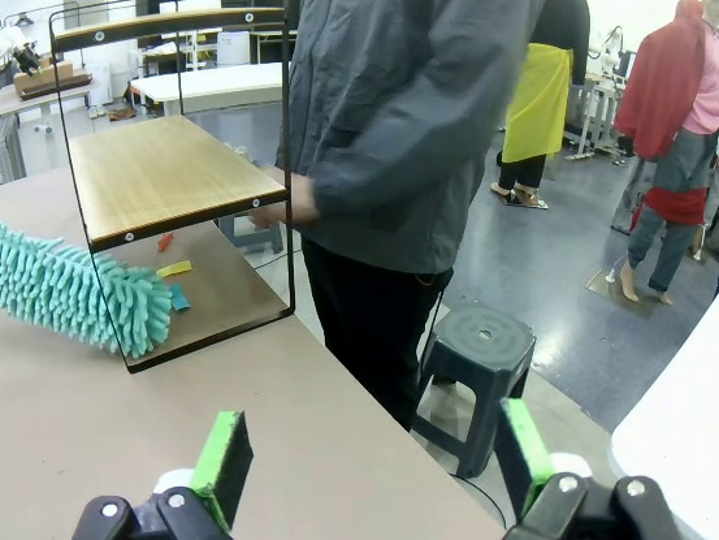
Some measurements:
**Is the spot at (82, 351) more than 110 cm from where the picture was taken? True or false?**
False.

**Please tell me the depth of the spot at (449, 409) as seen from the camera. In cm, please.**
Approximately 143.7 cm.

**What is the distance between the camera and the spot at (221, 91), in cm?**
Maybe 170.2 cm.

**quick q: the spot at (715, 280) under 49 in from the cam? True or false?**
False.

